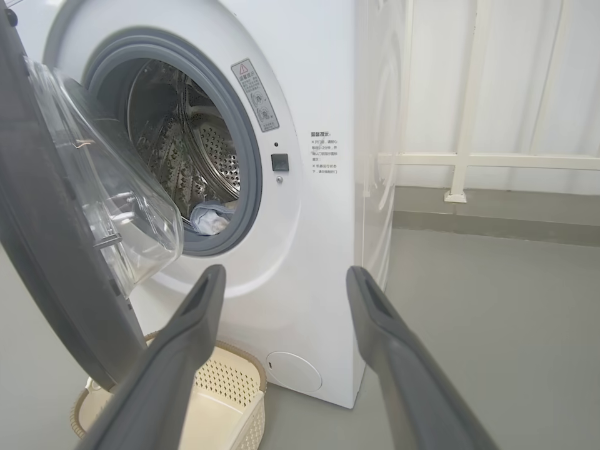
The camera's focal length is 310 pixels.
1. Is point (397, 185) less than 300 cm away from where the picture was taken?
Yes.
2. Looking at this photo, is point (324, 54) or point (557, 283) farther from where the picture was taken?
point (557, 283)
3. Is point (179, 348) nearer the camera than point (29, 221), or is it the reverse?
point (179, 348)
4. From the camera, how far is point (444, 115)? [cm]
121.3
